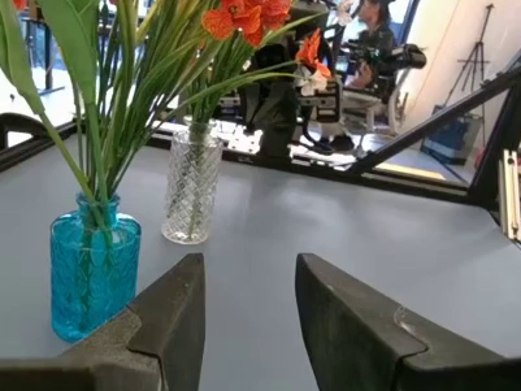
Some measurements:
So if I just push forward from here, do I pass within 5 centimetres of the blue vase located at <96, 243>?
no
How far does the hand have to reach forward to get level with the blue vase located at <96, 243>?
16.7 centimetres
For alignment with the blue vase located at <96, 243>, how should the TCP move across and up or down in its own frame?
9.0 centimetres to the left; 7.1 centimetres down
